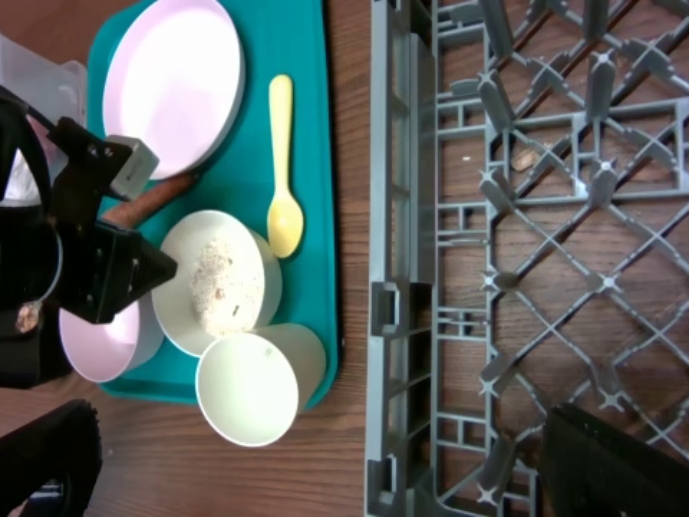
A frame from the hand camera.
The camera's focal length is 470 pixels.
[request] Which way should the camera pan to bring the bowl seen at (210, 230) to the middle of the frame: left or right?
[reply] left
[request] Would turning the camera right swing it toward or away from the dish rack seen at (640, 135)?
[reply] toward
